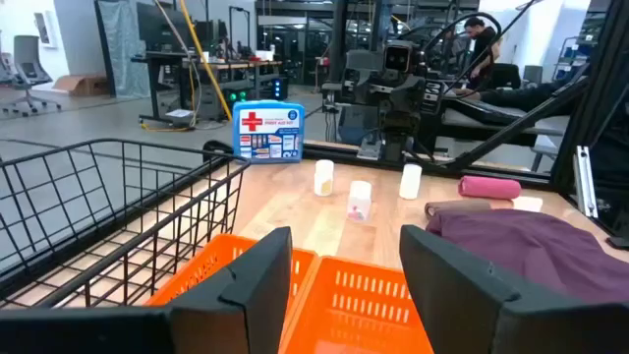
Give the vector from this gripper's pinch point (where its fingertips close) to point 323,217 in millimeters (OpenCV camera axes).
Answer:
(1, 42, 407)

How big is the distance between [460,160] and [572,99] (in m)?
0.254

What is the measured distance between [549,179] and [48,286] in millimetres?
891

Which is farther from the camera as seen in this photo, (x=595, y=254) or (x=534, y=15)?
(x=534, y=15)

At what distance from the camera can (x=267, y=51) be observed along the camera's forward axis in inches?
192.35

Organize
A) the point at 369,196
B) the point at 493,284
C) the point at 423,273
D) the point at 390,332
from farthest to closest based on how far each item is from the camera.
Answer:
the point at 369,196 > the point at 390,332 > the point at 423,273 > the point at 493,284

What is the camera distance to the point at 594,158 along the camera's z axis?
2.207 ft

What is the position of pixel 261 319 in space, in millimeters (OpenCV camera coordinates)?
(-12, 30, 70)

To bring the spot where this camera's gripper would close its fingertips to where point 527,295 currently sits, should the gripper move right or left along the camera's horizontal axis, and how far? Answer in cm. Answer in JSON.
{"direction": "right", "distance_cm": 2.9}

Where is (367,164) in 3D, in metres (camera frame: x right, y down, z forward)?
(0.119, -0.037, 0.761)

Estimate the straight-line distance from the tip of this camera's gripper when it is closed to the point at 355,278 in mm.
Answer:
217

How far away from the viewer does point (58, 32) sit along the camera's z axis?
15.536 feet

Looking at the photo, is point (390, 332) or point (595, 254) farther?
point (595, 254)

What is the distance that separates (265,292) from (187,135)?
13.819ft

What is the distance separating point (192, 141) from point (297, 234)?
11.822 ft

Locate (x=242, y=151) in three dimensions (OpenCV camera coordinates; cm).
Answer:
(-16.7, -6.2, 70.7)

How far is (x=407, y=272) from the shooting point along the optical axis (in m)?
0.098

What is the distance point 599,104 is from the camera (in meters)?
0.612

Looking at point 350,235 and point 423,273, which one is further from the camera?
point 350,235

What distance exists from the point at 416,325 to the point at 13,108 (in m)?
5.772

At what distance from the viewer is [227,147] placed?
2.430 feet

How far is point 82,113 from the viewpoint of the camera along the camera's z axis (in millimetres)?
4457

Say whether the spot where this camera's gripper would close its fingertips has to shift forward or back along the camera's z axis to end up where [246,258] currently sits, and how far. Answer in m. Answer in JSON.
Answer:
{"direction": "back", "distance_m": 0.031}

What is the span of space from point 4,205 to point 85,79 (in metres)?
3.893

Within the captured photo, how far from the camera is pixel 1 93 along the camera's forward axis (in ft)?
14.203

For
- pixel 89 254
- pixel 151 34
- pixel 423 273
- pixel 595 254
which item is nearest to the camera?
pixel 423 273

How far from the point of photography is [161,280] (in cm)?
35.7
